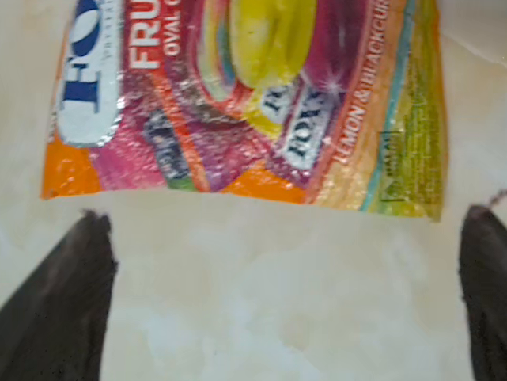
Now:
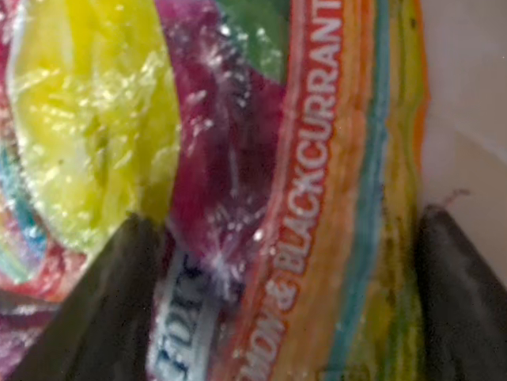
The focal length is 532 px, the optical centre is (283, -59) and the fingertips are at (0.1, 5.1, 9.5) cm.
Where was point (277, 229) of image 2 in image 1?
[363, 60]
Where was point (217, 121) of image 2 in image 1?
[338, 6]
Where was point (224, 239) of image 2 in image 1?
[334, 72]
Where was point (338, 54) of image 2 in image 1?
out of view
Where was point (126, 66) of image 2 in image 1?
out of view
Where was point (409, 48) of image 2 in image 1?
out of view
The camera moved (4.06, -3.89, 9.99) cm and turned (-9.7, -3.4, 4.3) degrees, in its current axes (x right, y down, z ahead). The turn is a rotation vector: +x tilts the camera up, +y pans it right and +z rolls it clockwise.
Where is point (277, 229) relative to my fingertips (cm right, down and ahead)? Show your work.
Same point in image 1: (363, 60)
Lens distortion: small
Corrected for the turn = (363, 60) rotated by (9.7, 3.4, -4.3) degrees = (399, -39)
Parallax in y = -39 - 229 = -268 px
Pixels from centre = -39 - (-59) = 20 px
Depth = (focal length · move down - pixels from centre · move ahead) / parallax = (532 · (-3.89) - 20 · 9.99) / (-268) = (-2069.48 - 199.8) / (-268) = -2269.28 / (-268) = 8.5 cm
Right of the camera ≈ -0.1 cm
Down from the camera ≈ 4.3 cm
Offset = (right, down, depth) - fingertips = (-0.1, 4.3, 8.5) - (0.1, 5.1, 9.5) = (-0.2, -0.8, -1.0) cm
Between the fingers? maybe
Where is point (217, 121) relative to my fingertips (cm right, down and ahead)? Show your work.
Same point in image 1: (338, 6)
Lens distortion: small
Corrected for the turn = (338, 6) rotated by (9.7, 3.4, -4.3) degrees = (371, -90)
Parallax in y = -90 - 121 = -211 px
Pixels from centre = -90 - (-59) = -31 px
Depth = (focal length · move down - pixels from centre · move ahead) / parallax = (532 · (-3.89) - (-31) · 9.99) / (-211) = (-2069.48 - (-309.69)) / (-211) = -1759.79 / (-211) = 8.3 cm
Right of the camera ≈ -1.0 cm
Down from the camera ≈ 2.6 cm
Offset = (right, down, depth) - fingertips = (-1.0, 2.6, 8.3) - (0.1, 5.1, 9.5) = (-1.1, -2.5, -1.2) cm
Between the fingers? no
